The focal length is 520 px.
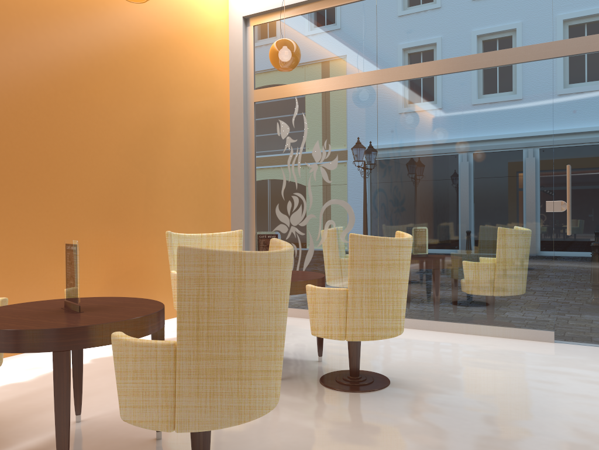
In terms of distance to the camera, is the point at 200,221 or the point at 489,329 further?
the point at 200,221

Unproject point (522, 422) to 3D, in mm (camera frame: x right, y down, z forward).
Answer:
(1201, 1062, 2798)

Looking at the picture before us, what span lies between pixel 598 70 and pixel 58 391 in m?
4.62

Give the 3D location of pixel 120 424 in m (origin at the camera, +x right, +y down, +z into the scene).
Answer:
(-0.97, 1.08, 2.82)

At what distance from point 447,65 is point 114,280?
12.3ft

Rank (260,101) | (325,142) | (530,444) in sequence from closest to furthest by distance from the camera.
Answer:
(530,444)
(325,142)
(260,101)

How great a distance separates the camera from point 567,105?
4.50m

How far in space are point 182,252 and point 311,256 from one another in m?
4.07

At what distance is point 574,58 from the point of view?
14.7ft

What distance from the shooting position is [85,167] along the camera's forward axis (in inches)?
176

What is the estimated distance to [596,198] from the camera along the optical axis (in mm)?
4397

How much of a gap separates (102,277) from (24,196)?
0.99 meters

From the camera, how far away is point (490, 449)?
247cm

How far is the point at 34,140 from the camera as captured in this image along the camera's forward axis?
406 cm

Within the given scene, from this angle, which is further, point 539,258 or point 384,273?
point 539,258

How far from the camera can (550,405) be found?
3047 millimetres

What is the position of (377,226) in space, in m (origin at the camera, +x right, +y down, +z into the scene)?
(0.81, 0.02, 5.38)

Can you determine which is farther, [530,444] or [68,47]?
[68,47]

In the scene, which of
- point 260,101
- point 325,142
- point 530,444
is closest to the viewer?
point 530,444

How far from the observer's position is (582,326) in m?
4.46

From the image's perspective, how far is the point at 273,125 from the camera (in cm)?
601

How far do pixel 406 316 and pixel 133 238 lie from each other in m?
2.79

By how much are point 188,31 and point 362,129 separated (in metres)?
2.15
